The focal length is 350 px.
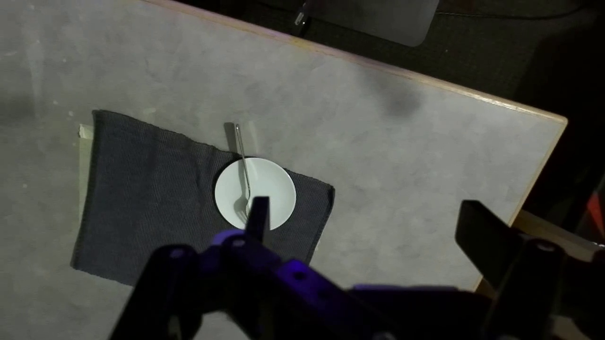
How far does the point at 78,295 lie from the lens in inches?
27.50

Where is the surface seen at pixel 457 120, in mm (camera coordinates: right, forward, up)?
(255, 575, 85)

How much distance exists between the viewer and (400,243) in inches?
26.16

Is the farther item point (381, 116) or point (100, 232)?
point (100, 232)

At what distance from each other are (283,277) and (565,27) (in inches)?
63.07

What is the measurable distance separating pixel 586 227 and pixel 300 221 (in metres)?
0.845

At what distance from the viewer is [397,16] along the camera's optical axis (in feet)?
1.764

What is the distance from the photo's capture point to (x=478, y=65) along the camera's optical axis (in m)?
1.301

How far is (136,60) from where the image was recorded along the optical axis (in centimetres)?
53.6

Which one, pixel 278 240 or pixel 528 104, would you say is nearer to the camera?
pixel 278 240

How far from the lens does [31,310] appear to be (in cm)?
71.0

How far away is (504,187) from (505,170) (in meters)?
0.033

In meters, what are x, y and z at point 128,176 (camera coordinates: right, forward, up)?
(-0.304, 0.601, -0.009)

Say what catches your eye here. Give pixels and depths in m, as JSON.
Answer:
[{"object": "dark grey mat", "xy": [142, 198], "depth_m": 0.616}]

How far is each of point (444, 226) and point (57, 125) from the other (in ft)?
2.289

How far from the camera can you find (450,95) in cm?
56.0

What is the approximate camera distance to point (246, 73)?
543mm

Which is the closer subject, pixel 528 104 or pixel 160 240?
pixel 160 240
